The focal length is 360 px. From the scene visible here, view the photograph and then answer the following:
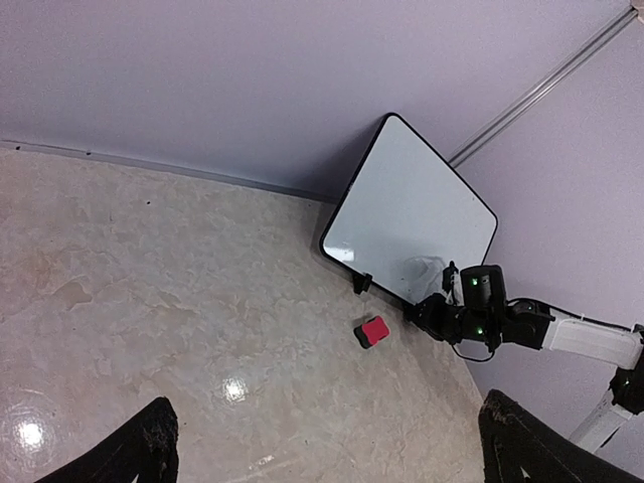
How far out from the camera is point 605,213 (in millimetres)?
641

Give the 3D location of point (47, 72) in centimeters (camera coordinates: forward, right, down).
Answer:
(28.5, -31.2, -19.2)

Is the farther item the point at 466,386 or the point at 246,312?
the point at 466,386

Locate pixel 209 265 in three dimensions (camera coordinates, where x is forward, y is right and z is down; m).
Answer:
(0.441, -0.145, 0.029)

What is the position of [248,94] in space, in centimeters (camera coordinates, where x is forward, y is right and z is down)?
(46.4, -10.5, -20.8)

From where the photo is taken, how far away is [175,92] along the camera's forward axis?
15.99 inches

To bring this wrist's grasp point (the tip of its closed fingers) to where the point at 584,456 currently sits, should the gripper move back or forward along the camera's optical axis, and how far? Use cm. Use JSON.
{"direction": "back", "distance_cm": 4.2}

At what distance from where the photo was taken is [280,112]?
52.2cm

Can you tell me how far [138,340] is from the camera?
1.037 ft

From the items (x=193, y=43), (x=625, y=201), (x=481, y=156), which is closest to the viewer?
(x=193, y=43)

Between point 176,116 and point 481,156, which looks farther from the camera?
point 481,156

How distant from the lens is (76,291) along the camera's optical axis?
294mm

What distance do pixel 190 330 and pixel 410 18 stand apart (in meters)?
0.514

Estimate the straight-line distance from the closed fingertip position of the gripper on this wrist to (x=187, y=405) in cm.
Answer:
28.1

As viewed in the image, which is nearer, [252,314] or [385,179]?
[252,314]

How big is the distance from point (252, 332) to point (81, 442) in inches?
9.67

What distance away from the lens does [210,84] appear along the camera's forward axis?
1.380 feet

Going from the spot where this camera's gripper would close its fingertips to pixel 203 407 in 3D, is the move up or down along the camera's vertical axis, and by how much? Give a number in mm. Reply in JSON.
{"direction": "down", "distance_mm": 118}

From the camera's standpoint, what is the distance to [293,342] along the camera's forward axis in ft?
1.516

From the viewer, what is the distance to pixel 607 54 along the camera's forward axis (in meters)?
0.608

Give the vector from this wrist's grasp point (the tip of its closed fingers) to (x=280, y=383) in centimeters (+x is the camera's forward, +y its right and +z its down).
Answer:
(31.4, -5.3, 12.2)

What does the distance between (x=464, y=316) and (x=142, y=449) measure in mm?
579

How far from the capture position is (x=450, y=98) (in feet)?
2.164

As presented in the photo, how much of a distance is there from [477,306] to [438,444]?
25.6cm

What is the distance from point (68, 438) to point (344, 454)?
0.326m

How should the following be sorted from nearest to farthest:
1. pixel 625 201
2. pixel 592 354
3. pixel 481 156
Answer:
pixel 592 354 → pixel 625 201 → pixel 481 156

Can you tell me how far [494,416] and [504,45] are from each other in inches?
28.18
